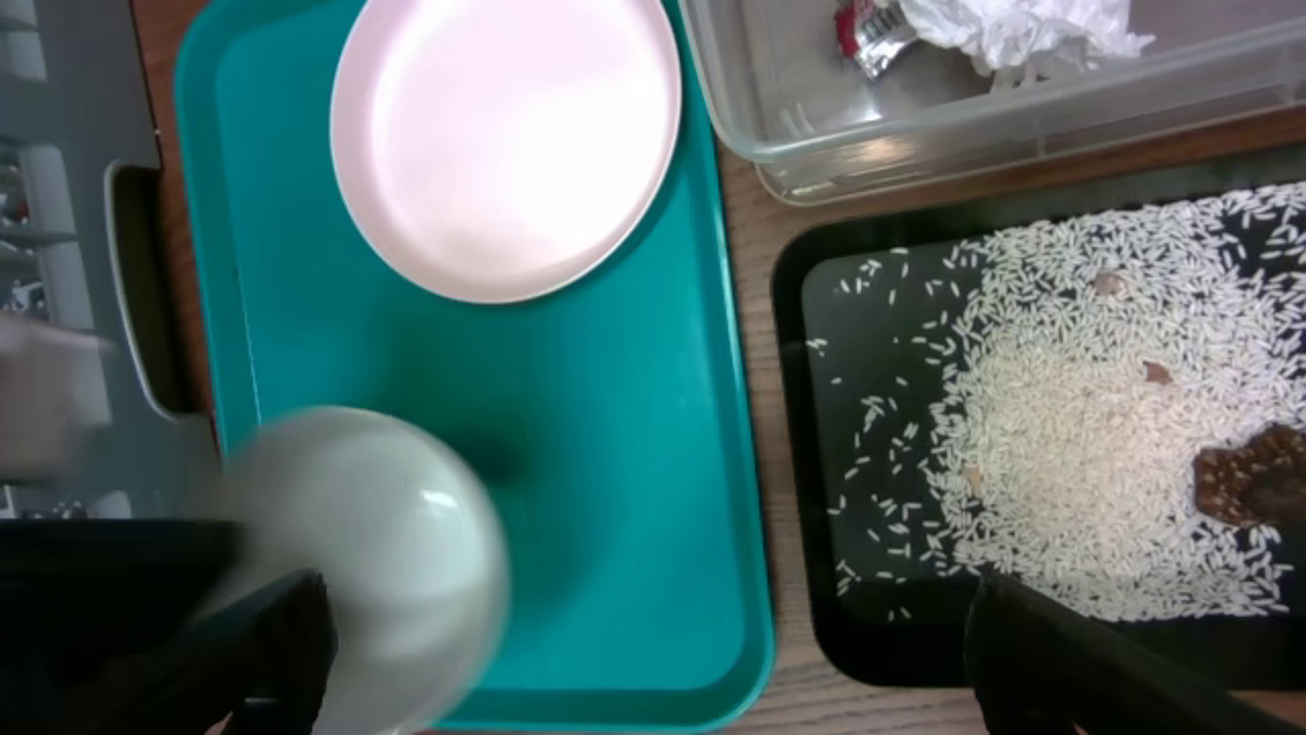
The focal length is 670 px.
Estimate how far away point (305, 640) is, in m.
0.088
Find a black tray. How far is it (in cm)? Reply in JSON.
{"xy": [1245, 652], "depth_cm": 26.1}
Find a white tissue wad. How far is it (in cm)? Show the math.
Pixel: (1027, 39)
Endpoints: (933, 43), (1145, 43)
Size in pixels = 1145 − 933 = 212 px
True size ≈ 7.0 cm
Distance from the camera = focal length × true size / size in pixels = 670 × 7.0 / 212 = 22.1 cm
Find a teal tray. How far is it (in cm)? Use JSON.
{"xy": [578, 386], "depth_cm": 33.4}
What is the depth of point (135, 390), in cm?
36.7
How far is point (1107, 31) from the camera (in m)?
0.219
